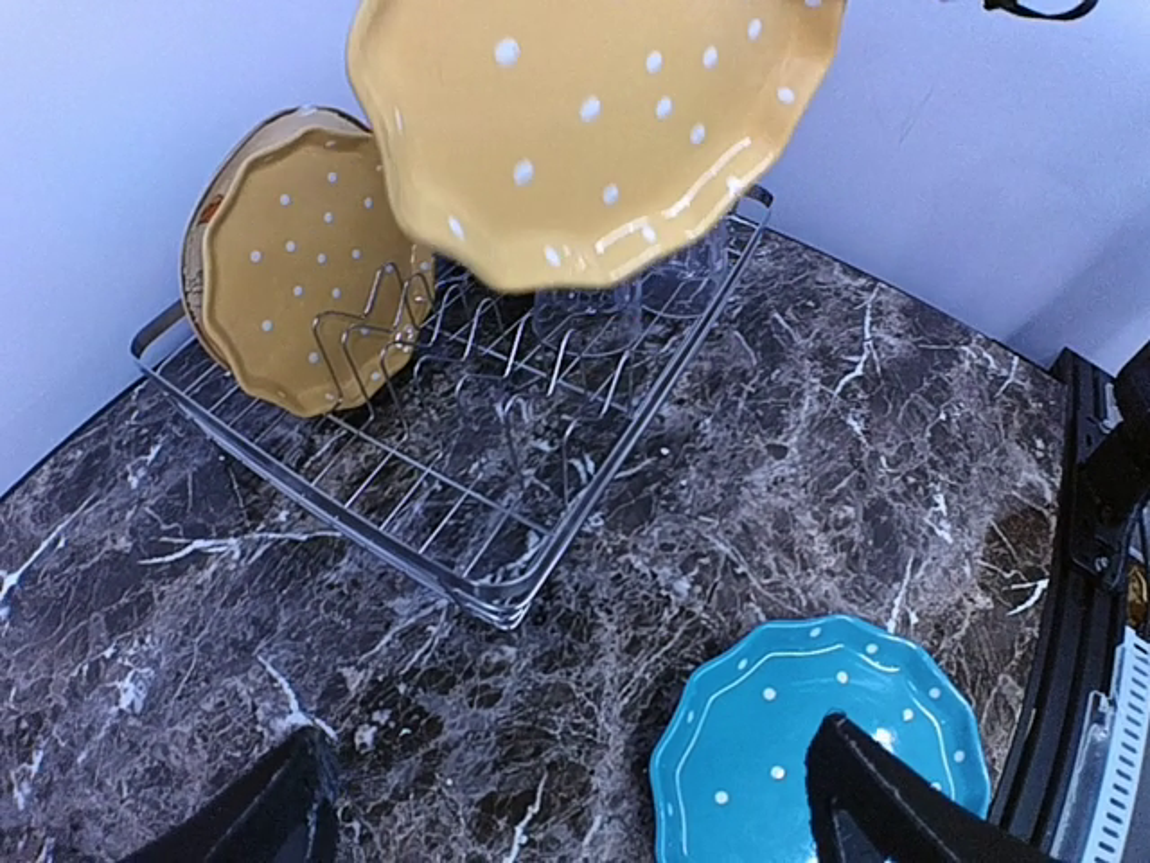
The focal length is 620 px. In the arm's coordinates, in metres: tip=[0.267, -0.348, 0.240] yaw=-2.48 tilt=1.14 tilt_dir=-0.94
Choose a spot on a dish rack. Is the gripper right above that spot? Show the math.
Dish rack: at (477, 462)
Spot straight below the gripper: (551, 843)
Gap right in the picture ≈ -0.050 m
Gap up in the picture ≈ 0.240 m
Picture right, in the arm's axes = (cos(yaw), sin(yaw)) = (cos(-2.48), sin(-2.48)) = (-0.789, -0.614)
Picture up, in the arm's axes = (-sin(yaw), cos(yaw)) = (0.614, -0.789)
Move = gap right × picture right + gap up × picture up = -0.050 × (-0.789, -0.614) + 0.240 × (0.614, -0.789) = (0.187, -0.159) m
Goal = tip + move = (0.267, -0.348) + (0.187, -0.159) = (0.454, -0.507) m
Distance to move = √(0.187² + (-0.159)²) = 0.245 m
Lined up (within 0.02 m)? 0.245 ≥ 0.02, so no
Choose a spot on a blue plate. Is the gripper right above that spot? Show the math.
Blue plate: at (728, 774)
Spot straight below the gripper: (551, 843)
Gap right in the picture ≈ 0.091 m
Gap up in the picture ≈ 0.031 m
Picture right, in the arm's axes = (cos(yaw), sin(yaw)) = (cos(-2.48), sin(-2.48)) = (-0.789, -0.614)
Picture up, in the arm's axes = (-sin(yaw), cos(yaw)) = (0.614, -0.789)
Move = gap right × picture right + gap up × picture up = 0.091 × (-0.789, -0.614) + 0.031 × (0.614, -0.789) = (-0.053, -0.080) m
Goal = tip + move = (0.267, -0.348) + (-0.053, -0.080) = (0.214, -0.428) m
Distance to move = √((-0.053)² + (-0.080)²) = 0.096 m
Lined up (within 0.02 m)? 0.096 ≥ 0.02, so no
